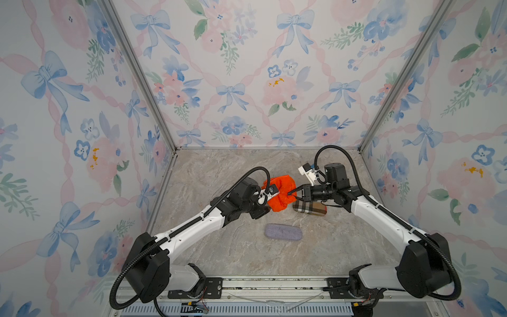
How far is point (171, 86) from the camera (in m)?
0.959
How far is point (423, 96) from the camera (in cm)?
81.7
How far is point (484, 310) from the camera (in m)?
0.598
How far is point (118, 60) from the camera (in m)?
0.781
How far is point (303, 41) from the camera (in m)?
0.822
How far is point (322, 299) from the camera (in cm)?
74.1
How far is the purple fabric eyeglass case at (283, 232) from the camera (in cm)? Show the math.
Real size: about 17.1 cm
Edge pixels: (264, 230), (302, 234)
Size in the image = sqrt((302 - 264)^2 + (234 - 230)^2) = 38 px
Focal length: about 200 px
Distance = focal length * real size / size in the image = 200 * 17.1 / 38 = 90.0 cm
